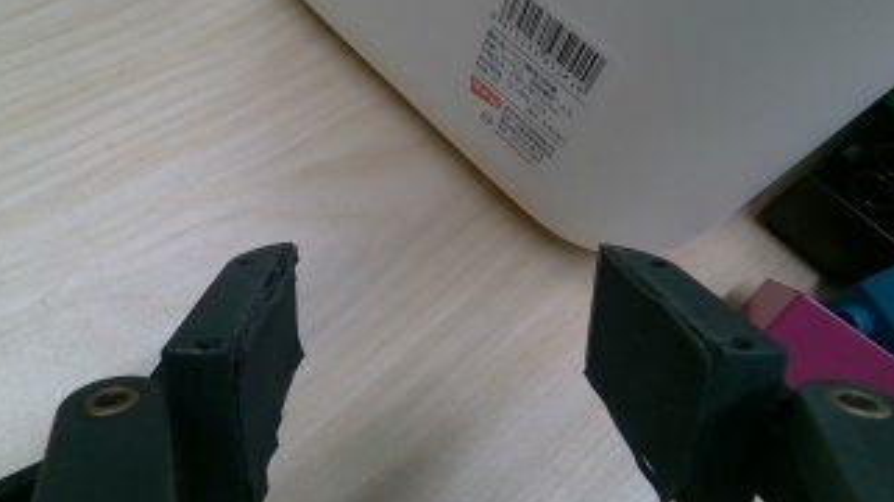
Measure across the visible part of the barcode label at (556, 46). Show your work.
Actual size: about 2.4 cm
Opposite edges: (504, 4), (595, 77)
Apparent size = sqrt((595 - 504)^2 + (77 - 4)^2) = 117 px
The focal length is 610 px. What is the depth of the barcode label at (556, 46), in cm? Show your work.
Distance = focal length * actual size / apparent size = 610 * 2.4 / 117 = 12.5 cm
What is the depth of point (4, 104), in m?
0.164
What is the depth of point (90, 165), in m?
0.158
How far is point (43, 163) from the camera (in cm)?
15.7
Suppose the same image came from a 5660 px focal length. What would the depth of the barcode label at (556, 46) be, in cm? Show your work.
Distance = focal length * actual size / apparent size = 5660 * 2.4 / 117 = 116.1 cm
